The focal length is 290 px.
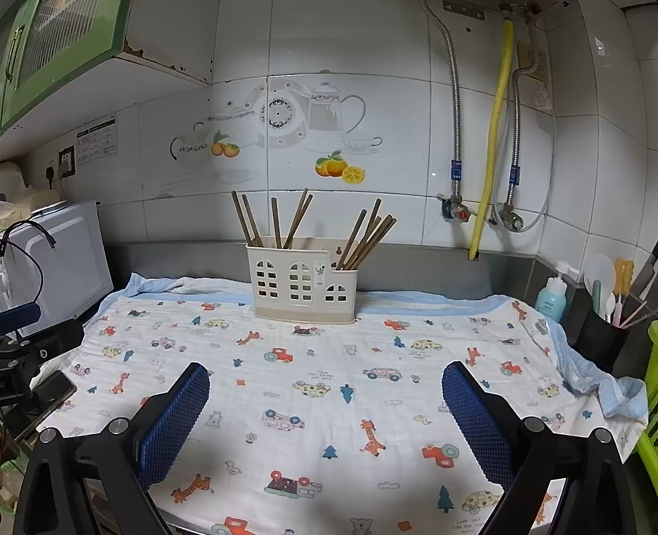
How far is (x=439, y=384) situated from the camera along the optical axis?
377 millimetres

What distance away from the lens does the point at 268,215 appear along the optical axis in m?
0.608

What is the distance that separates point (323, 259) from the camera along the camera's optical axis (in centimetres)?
47.9

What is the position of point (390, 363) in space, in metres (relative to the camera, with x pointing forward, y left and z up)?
(0.425, -0.096, -0.147)

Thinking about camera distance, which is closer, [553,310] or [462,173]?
[553,310]

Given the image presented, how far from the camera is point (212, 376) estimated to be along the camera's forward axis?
1.255ft

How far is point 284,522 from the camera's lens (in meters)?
0.193

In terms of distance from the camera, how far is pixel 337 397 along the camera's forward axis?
0.360m

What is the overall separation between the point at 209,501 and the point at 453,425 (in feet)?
0.984

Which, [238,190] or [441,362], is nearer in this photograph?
[441,362]

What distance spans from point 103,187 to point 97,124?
0.591 ft

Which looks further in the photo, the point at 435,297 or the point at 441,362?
the point at 435,297

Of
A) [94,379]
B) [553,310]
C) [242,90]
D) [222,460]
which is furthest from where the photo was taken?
[242,90]

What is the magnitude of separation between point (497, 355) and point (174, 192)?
748 mm

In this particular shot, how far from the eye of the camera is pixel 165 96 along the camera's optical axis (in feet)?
1.651

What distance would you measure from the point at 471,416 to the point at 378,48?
62.9cm

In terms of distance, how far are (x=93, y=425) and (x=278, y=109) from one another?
0.636m

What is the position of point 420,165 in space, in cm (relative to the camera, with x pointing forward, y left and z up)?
(55.2, -18.7, 21.2)

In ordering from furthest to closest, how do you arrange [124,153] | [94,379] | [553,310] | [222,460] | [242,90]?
[124,153] > [242,90] > [553,310] > [94,379] > [222,460]

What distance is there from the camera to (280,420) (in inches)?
12.60

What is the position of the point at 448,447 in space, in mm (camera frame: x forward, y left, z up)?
(274, -143, -210)

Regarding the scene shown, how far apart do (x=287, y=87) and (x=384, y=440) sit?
2.045ft

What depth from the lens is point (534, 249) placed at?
0.595m
